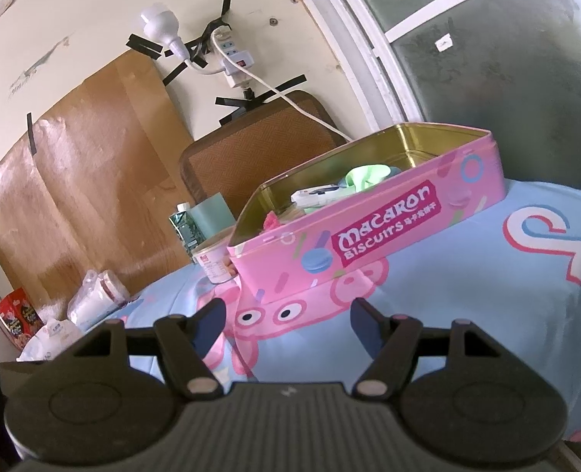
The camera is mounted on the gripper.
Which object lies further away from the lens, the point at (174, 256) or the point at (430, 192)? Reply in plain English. The point at (174, 256) is deeper.
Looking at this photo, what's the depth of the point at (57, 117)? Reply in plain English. Roughly 49.4 cm from the viewpoint.
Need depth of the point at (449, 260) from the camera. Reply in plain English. The camera is 20.8 cm from the point at (449, 260).
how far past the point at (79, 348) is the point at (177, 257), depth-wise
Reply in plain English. Close to 58.9 cm.
